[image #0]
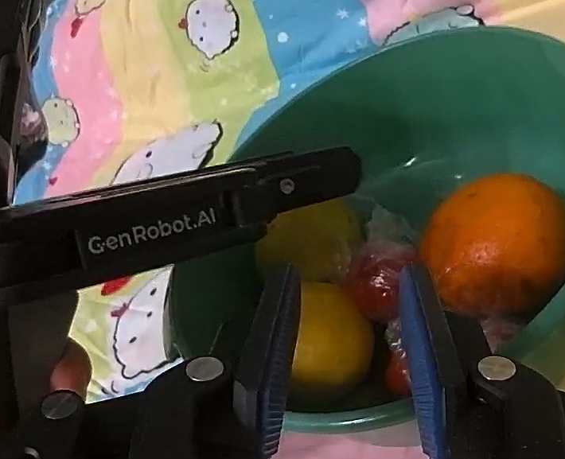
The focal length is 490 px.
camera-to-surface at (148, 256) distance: 4.4 inches.
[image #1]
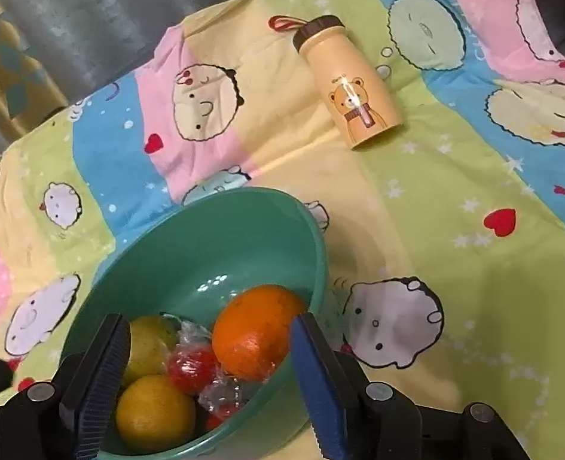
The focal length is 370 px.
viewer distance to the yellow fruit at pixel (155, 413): 7.8 inches.
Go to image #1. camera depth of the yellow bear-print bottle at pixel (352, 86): 13.6 inches.
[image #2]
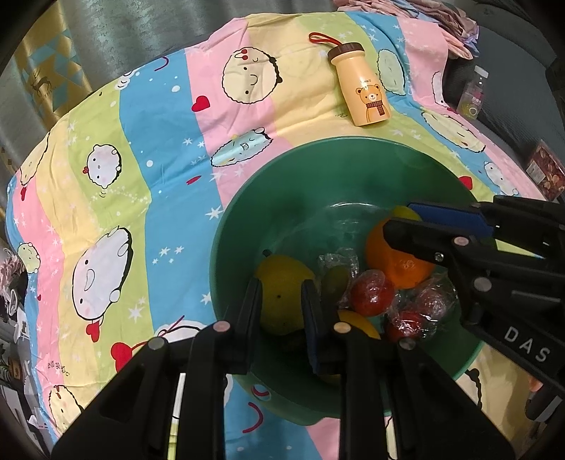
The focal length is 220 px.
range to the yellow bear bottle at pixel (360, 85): 10.1 inches.
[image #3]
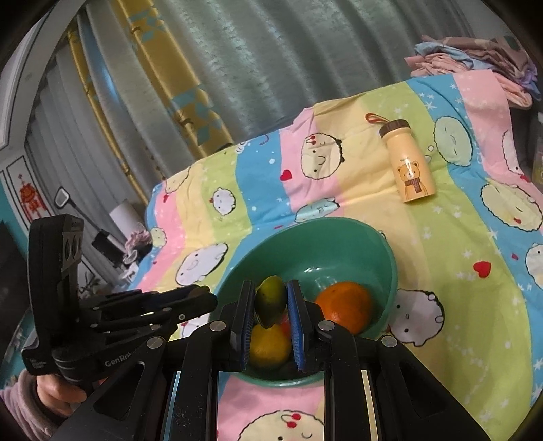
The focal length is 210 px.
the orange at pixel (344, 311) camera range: 7.0 inches.
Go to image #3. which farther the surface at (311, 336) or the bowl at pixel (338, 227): The bowl at pixel (338, 227).
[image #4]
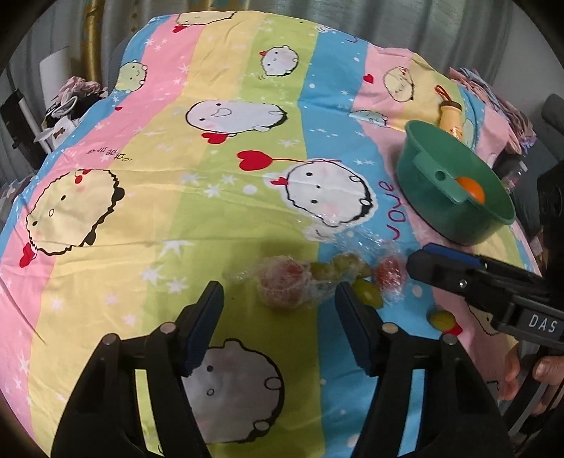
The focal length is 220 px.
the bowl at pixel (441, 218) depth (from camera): 7.7 inches.
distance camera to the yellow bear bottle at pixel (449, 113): 13.8 inches.
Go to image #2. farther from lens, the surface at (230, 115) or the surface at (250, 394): The surface at (230, 115).
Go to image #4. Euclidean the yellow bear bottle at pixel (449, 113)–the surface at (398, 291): 20.1 inches.
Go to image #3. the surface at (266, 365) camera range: 7.4 inches.
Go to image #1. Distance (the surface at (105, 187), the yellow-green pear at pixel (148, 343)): 12.3 inches.
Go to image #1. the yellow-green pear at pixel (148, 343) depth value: 9.8 inches.
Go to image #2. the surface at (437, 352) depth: 4.2 inches.
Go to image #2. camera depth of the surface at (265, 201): 7.1 inches.
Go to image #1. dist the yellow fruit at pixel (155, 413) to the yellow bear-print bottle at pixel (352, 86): 13.0 inches.
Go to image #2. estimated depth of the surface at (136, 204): 12.1 inches.
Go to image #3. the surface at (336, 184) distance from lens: 15.7 inches.
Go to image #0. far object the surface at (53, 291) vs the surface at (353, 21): The surface at (353, 21).
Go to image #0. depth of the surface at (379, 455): 7.6 inches.
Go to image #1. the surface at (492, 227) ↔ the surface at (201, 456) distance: 9.4 inches.
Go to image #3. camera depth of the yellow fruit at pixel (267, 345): 7.6 inches.
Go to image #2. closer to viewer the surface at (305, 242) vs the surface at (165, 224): The surface at (305, 242).
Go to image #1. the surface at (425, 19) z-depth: 15.3 inches.
